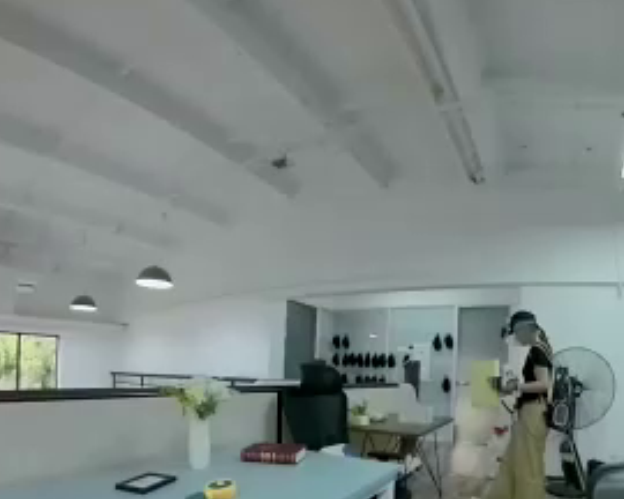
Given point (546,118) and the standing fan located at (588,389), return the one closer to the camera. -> the standing fan located at (588,389)
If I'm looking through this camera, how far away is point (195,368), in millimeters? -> 5838 mm
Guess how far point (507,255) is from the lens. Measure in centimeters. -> 343.9 cm
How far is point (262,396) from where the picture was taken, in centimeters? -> 171.4 cm
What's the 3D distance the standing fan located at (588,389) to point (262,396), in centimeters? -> 284.7 cm
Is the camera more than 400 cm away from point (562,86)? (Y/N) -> N
